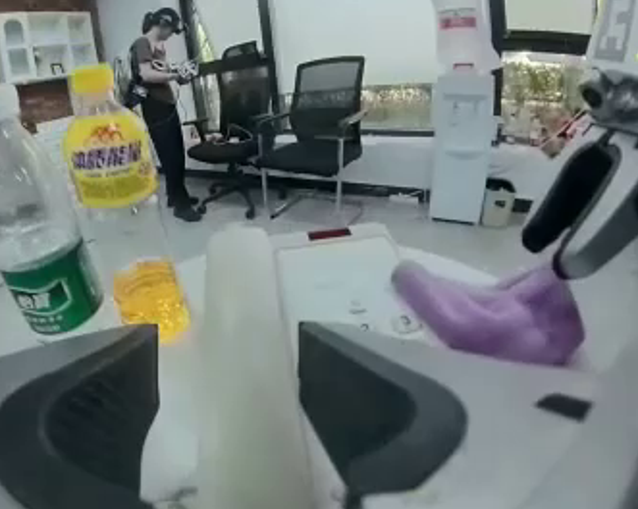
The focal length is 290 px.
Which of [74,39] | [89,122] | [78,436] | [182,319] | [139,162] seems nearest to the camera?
[78,436]

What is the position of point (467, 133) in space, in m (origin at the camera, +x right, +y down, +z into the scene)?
(0.847, -0.609, 1.517)

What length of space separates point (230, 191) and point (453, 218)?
158.0 cm

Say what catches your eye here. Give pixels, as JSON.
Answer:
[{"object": "handset", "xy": [241, 321]}]

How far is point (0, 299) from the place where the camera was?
1.011 metres

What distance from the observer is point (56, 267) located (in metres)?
0.138

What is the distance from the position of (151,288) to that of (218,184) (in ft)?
7.371

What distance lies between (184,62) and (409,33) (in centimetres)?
165.8

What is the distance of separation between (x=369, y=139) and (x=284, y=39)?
1.139 metres

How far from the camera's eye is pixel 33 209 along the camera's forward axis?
11.9 centimetres

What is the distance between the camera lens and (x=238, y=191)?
2.317 meters

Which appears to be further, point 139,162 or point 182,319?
point 182,319

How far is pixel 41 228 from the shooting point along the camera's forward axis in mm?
126

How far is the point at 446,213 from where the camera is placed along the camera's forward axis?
180.6 centimetres

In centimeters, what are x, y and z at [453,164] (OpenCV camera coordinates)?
(79.1, -47.3, 163.4)

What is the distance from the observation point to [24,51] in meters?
1.233

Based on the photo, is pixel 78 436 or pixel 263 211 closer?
pixel 78 436

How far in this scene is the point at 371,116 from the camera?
2.237 metres
